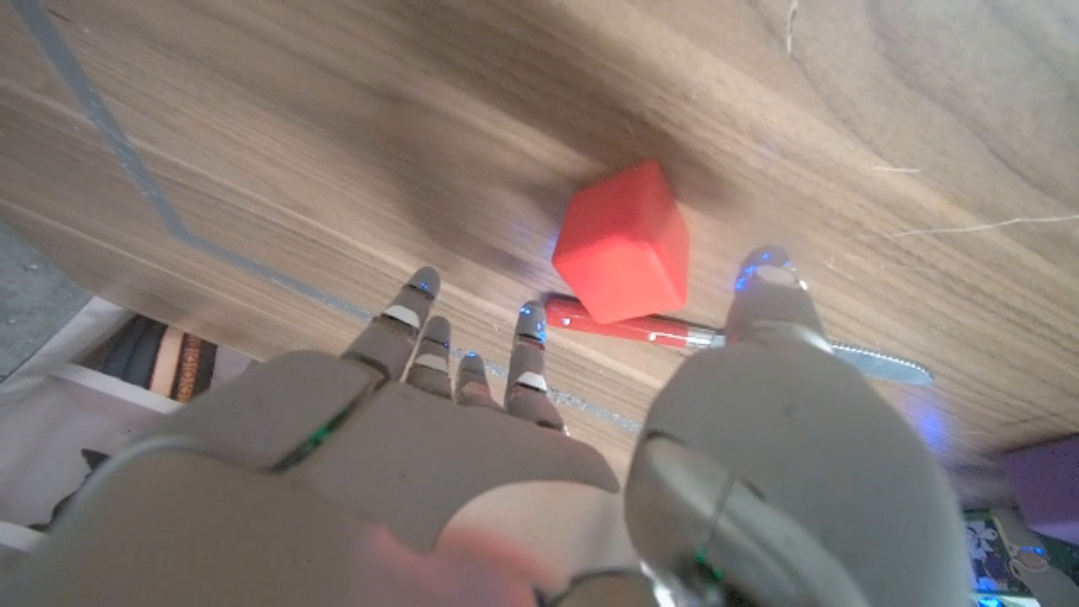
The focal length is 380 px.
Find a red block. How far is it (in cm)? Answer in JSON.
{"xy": [619, 260], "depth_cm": 13.4}
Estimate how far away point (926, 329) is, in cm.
17.7
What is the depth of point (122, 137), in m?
0.223
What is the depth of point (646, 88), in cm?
13.1
